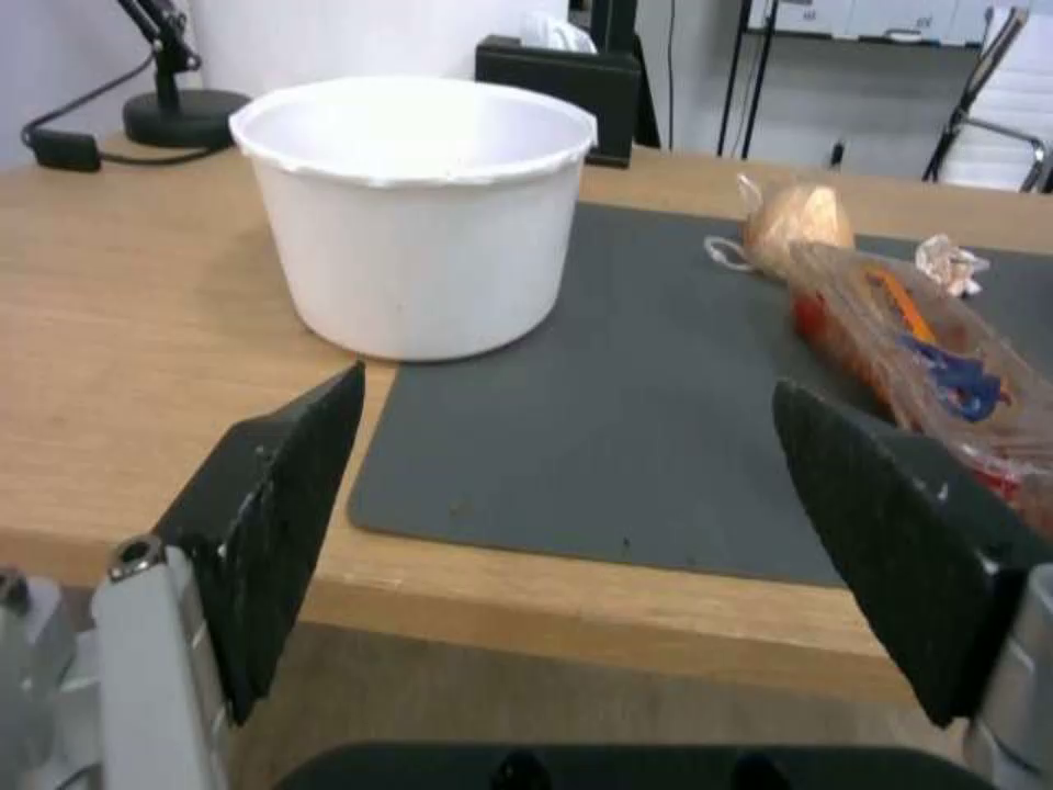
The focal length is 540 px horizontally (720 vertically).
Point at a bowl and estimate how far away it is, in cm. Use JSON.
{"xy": [418, 209], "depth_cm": 26.2}
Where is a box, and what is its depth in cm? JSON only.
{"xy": [923, 361], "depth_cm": 29.2}
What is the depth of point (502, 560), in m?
0.221
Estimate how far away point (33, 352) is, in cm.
30.2
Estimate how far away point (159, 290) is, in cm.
36.5
